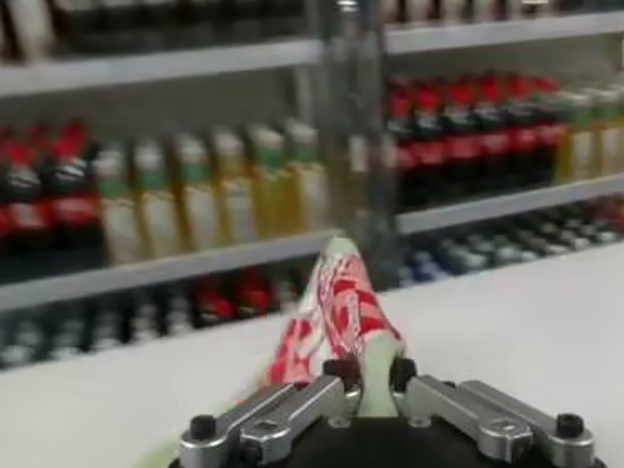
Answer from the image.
Query: Let me know the depth of the point at (289,208). [millimeters]
Result: ~1101 millimeters
Query: Please report the distance between the lens and the point at (356,9). [millimeters]
Result: ~901 millimeters
Query: Measure the straight-line distance from the point at (408,161) to the point at (79,69). [millimeters]
Result: ~629 millimeters
Query: distance the point at (403,222) and the point at (356,9)
[millimeters]
Result: ~432 millimeters
Query: hey which is further back, the point at (79,69) or the point at (564,88)
Result: the point at (564,88)
Query: Depth reading at the point at (403,222) in millimeters?
Result: ~1133 millimeters
Query: Which is nearest the camera out of the point at (200,128) and the point at (408,161)?
Result: the point at (408,161)
Query: How far is the point at (200,128) from the point at (564,88) in millimeters?
Result: ~888 millimeters
